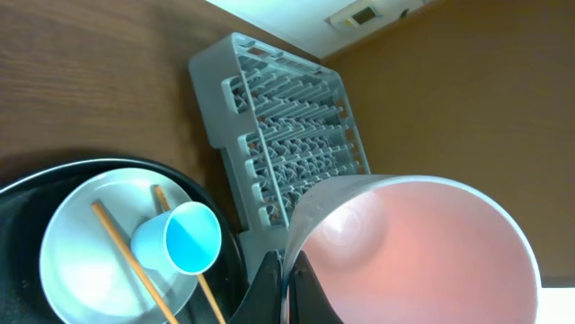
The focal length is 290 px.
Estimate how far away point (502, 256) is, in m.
0.10
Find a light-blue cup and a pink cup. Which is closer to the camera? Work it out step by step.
Light-blue cup: pixel (176, 241), depth ≈ 34.8 cm
Pink cup: pixel (418, 250), depth ≈ 13.6 cm
Comparison: 13.6 < 34.8
Closer: pink cup
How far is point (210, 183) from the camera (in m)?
0.48
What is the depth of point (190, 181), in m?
0.42
